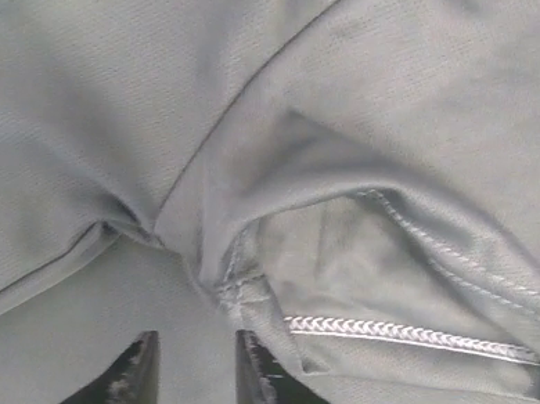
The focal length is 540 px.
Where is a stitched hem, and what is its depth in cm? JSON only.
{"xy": [405, 336], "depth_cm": 17.5}
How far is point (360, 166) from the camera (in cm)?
15.2
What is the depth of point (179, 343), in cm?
18.5
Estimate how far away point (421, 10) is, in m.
0.149
